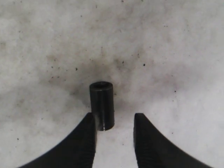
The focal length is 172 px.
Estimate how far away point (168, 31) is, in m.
0.143
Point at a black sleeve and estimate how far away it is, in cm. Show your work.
Location: (102, 105)
Edges: (100, 81), (104, 130)
Size in pixels = √((104 - 100)² + (130 - 81)²) = 49 px
True size ≈ 3.7 cm
Distance = focal length × true size / size in pixels = 172 × 3.7 / 49 = 13.0 cm
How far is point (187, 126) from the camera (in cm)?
18.0
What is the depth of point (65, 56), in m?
0.123
